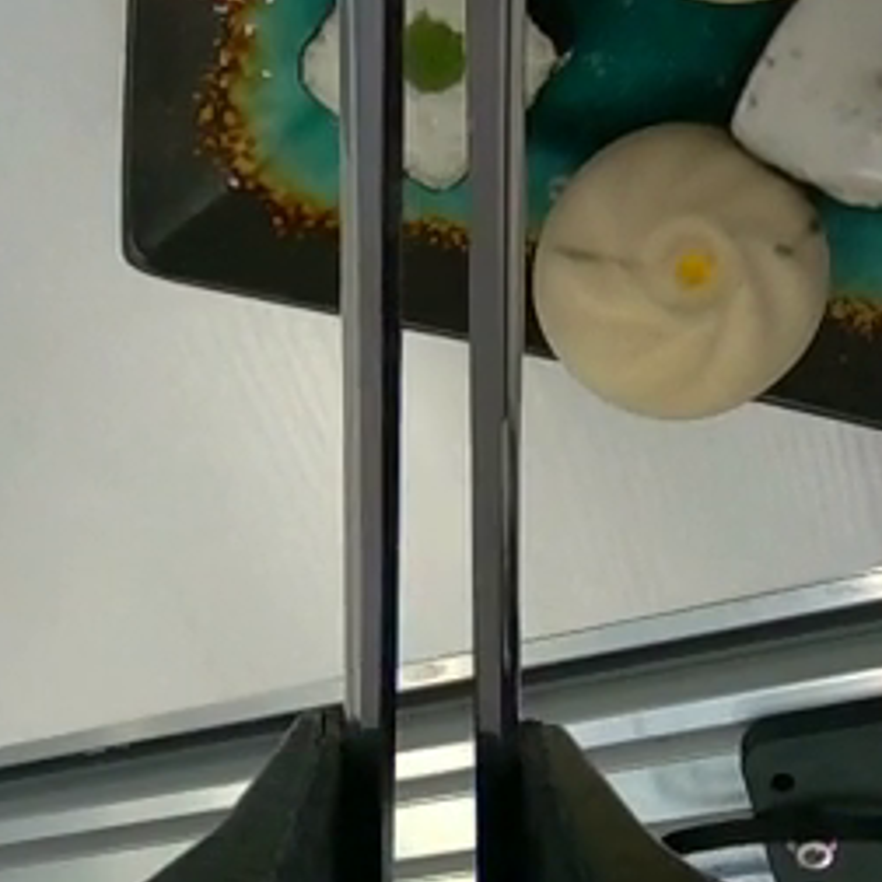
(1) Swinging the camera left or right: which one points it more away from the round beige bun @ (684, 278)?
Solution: left
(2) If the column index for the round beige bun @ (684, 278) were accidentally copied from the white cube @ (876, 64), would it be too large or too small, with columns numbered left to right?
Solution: too large
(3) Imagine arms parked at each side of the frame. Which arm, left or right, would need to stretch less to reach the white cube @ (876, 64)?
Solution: right
